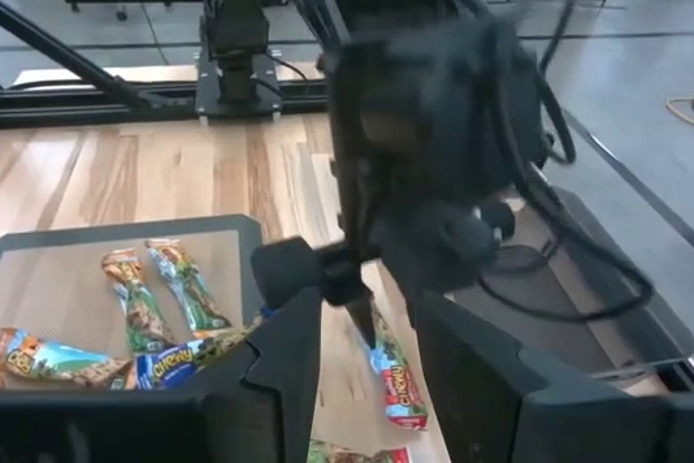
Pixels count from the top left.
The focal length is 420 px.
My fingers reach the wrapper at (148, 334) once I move 0.168 m left, 0.155 m down and 0.214 m forward.
